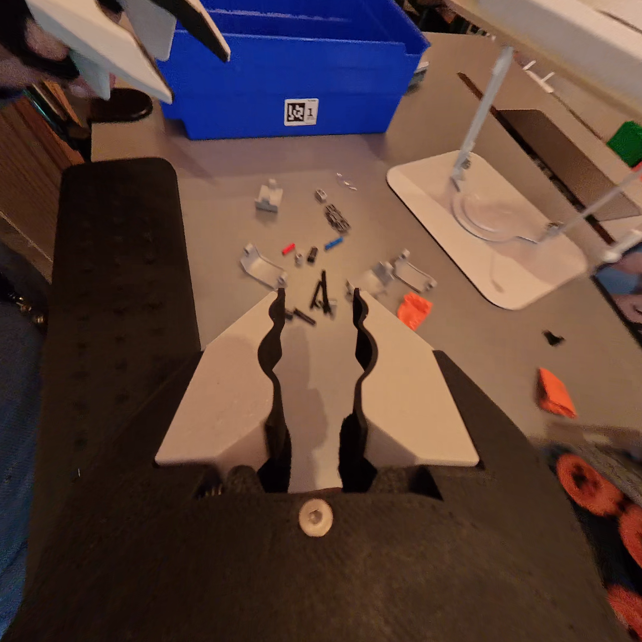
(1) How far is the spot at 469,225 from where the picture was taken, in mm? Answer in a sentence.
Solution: The spot at 469,225 has a depth from the camera of 336 mm.
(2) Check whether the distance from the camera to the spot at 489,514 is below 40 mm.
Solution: No.
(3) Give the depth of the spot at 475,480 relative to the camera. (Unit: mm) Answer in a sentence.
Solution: The depth of the spot at 475,480 is 59 mm.
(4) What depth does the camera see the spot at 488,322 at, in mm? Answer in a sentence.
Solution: The distance between the lens and the spot at 488,322 is 287 mm.
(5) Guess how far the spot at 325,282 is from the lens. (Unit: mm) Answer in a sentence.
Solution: The estimated depth of the spot at 325,282 from the camera is 276 mm.
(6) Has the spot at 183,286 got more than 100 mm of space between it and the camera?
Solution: Yes.
